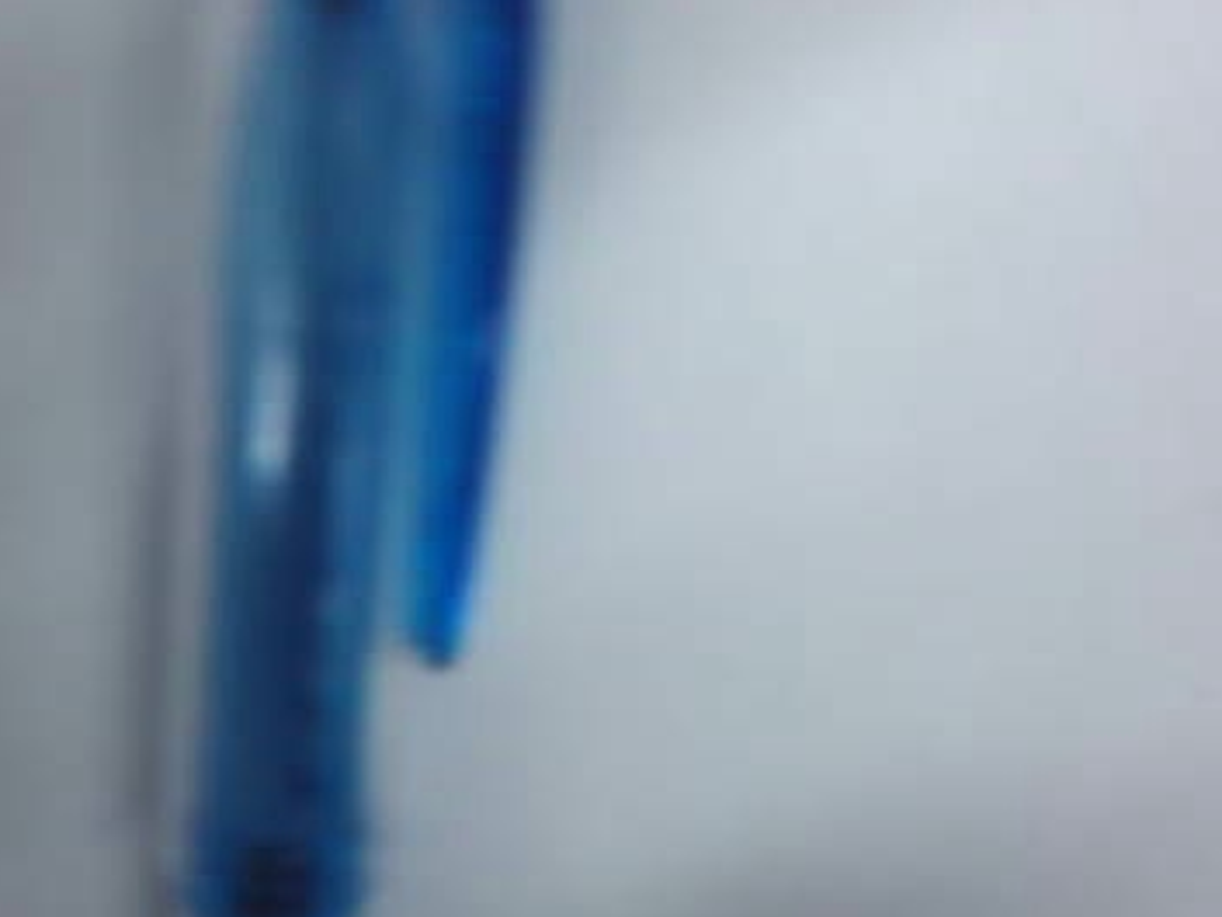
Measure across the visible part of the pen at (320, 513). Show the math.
Actual span ≈ 1.5 cm
Edge pixels: (210, 508), (481, 521)
Span in the image = √((481 − 210)² + (521 − 508)²) = 271 px
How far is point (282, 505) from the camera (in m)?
0.083
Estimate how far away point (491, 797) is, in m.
0.096
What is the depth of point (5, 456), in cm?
8.9
